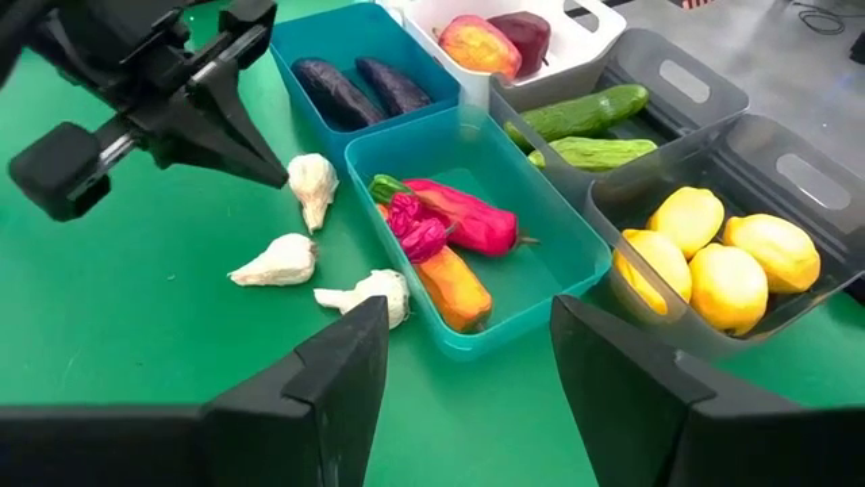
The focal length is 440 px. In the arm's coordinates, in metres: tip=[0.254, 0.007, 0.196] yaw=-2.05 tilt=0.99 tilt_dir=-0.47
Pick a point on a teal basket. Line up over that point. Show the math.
Teal basket: pixel (575, 264)
Where the gripper would land: (454, 464)
Error right in the image ≈ 0.093 m
Error up in the image ≈ 0.129 m
Image right, in the arm's axes = (cos(yaw), sin(yaw)) = (cos(-2.05), sin(-2.05)) = (-0.461, -0.887)
Image up, in the arm's axes = (-sin(yaw), cos(yaw)) = (0.887, -0.461)
Move = error right × image right + error up × image up = 0.093 × (-0.461, -0.887) + 0.129 × (0.887, -0.461) = (0.072, -0.142) m
New position = tip + move = (0.254, 0.007) + (0.072, -0.142) = (0.326, -0.135) m
Length of the move = √(0.072² + (-0.142)²) = 0.159 m
Already lined up (within 0.02 m)? 0.159 ≥ 0.02, so no
